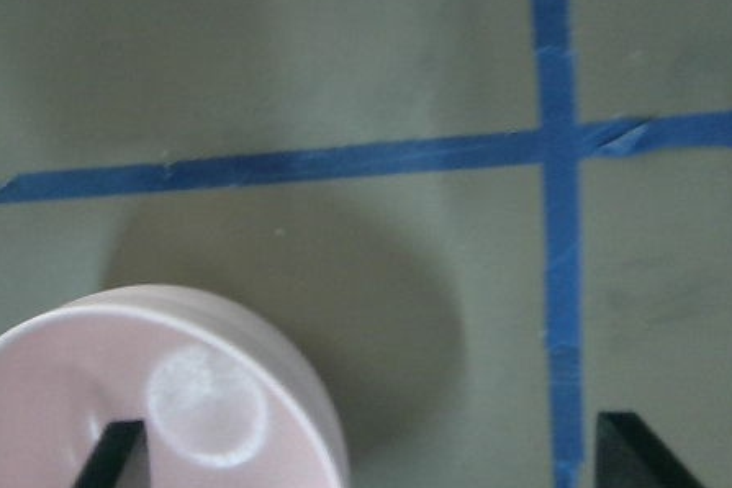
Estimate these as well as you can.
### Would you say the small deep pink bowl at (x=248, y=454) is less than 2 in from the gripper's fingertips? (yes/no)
No.

